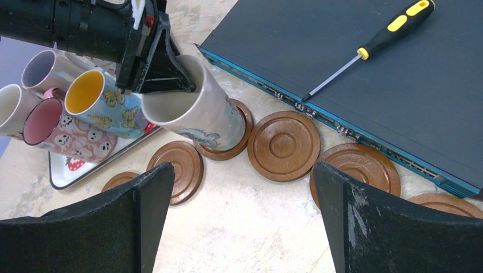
**From the gripper's fingertips, what is the position of the pink cup, in millimetres? Axes: x right, y down, z forward.**
-296, -26, 241

